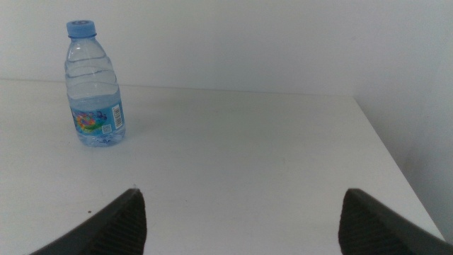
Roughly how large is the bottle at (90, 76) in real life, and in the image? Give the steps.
True size: about 16.3 cm
Opposite edges: (81, 20), (102, 146)
Size in the image = sqrt((102 - 81)^2 + (146 - 20)^2) = 128 px
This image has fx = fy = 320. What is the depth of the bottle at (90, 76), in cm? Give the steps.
Depth = focal length * true size / size in the image = 320 * 16.3 / 128 = 40.8 cm
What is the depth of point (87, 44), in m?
0.39
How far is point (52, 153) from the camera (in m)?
0.43
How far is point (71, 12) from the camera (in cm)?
57.4
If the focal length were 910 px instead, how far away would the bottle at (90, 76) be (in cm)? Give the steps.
Depth = focal length * true size / size in the image = 910 * 16.3 / 128 = 115.9 cm
